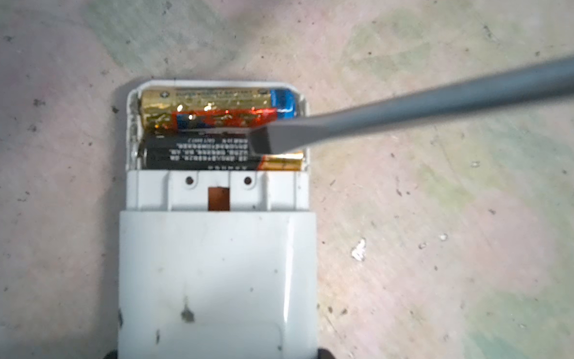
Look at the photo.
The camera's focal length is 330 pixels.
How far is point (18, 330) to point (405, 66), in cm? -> 15.1cm
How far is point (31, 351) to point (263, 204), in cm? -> 7.9cm
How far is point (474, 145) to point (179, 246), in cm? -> 11.2cm
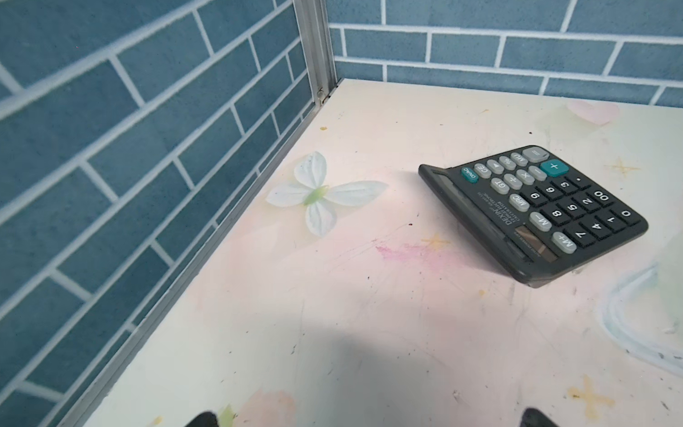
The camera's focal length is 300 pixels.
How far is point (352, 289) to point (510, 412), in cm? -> 12.6cm
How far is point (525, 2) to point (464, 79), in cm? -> 9.9cm
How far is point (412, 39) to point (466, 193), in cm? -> 27.8cm
